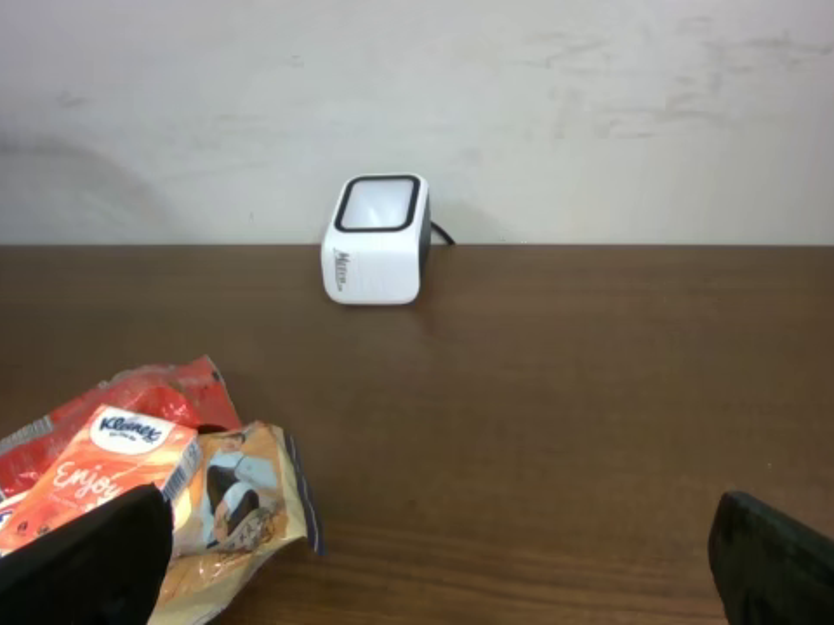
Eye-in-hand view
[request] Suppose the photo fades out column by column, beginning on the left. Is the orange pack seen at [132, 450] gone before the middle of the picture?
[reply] Yes
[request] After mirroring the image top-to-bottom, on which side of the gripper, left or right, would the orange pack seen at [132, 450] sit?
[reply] Left
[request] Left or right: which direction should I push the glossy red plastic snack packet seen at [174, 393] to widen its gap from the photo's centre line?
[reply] Left
